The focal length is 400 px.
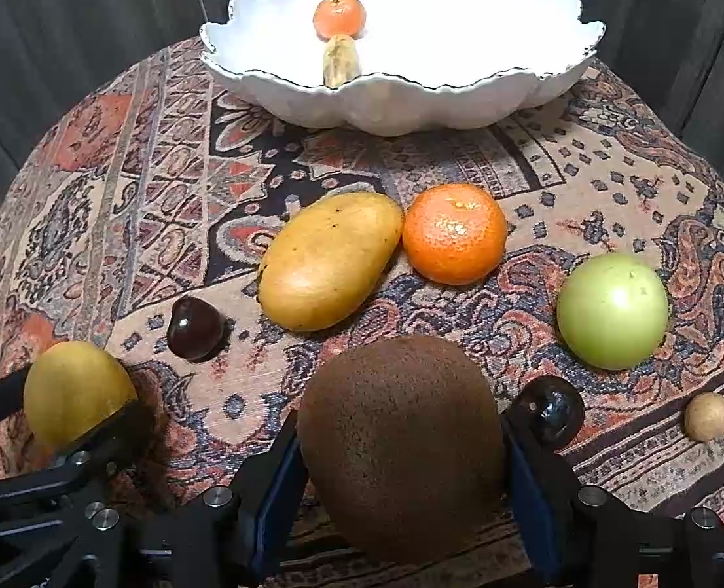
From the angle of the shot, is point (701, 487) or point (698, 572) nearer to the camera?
point (698, 572)

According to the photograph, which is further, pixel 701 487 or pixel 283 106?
pixel 283 106

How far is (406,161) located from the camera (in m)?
0.227

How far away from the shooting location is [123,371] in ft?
0.490

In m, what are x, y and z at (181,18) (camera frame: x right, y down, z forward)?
(-0.253, -0.369, 0.414)

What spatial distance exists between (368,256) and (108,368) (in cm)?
11.8

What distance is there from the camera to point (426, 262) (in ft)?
0.542

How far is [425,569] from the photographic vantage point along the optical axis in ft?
0.392

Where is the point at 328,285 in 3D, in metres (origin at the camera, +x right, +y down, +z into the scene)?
(-0.013, -0.003, 0.153)

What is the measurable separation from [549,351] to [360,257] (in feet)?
0.291

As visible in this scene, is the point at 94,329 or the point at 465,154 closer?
the point at 94,329

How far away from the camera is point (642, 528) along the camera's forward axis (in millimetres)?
57

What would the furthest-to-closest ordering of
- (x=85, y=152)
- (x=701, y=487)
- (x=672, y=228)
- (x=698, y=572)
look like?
1. (x=85, y=152)
2. (x=672, y=228)
3. (x=701, y=487)
4. (x=698, y=572)

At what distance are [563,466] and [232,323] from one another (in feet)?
0.499

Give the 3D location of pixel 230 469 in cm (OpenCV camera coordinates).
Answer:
(-5.5, 7.0, 14.8)

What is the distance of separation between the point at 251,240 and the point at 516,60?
230 millimetres

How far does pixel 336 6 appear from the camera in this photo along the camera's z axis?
0.281 metres

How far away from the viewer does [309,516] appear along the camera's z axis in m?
0.134

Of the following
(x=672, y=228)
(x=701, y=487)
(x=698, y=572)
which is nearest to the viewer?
(x=698, y=572)

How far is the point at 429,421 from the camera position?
0.084m

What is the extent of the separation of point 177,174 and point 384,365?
0.742 ft

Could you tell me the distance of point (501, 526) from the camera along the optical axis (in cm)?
12.5

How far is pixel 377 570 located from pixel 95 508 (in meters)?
0.100
